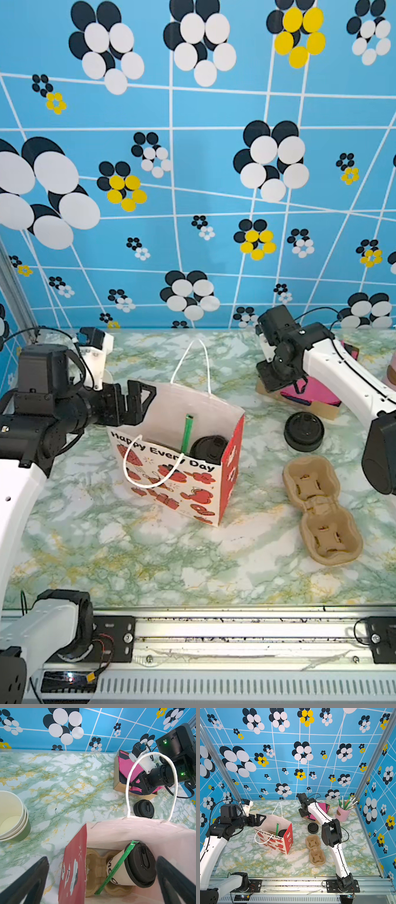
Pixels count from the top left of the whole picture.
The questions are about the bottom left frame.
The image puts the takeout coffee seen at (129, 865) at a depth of 24 centimetres.
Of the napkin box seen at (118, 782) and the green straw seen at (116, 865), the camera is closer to the green straw.
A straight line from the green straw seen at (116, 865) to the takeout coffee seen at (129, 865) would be 3 centimetres long.
